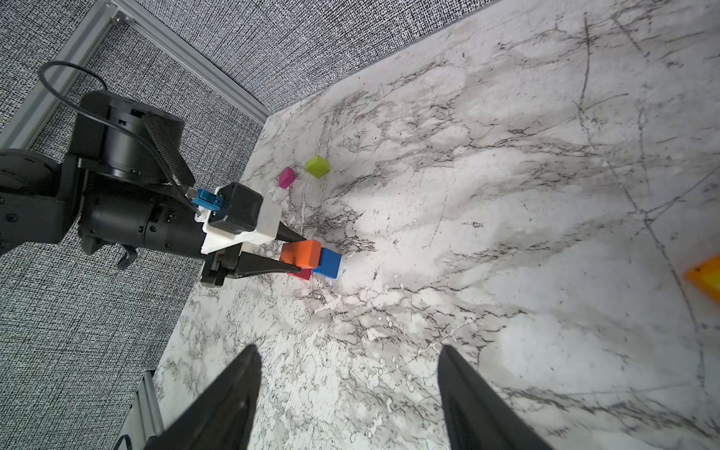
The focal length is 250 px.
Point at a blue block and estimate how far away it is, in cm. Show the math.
Location: (327, 263)
Edge pixels: (324, 276), (333, 251)
Size in the image = √((333 - 324)² + (276 - 251)²) = 27 px
Actual size ≈ 3.1 cm
Depth = focal length · actual size / size in the image = 250 · 3.1 / 27 = 28.7 cm
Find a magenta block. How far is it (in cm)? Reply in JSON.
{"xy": [285, 179], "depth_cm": 49.1}
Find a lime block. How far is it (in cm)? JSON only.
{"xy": [317, 165], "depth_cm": 41.4}
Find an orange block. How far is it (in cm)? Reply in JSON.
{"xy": [300, 252], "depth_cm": 30.2}
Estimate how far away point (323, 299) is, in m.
0.320
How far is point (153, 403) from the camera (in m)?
0.530
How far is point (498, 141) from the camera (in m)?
0.244
